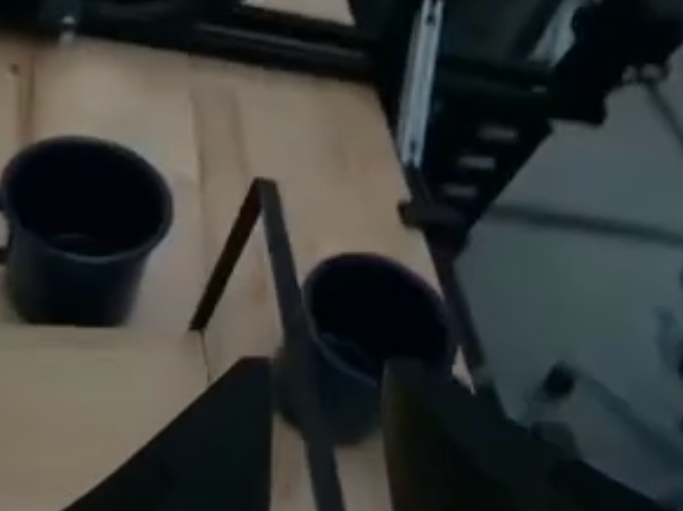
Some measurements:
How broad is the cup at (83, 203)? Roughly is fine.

approx. 5 inches

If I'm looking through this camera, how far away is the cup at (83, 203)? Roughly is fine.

approx. 20 inches

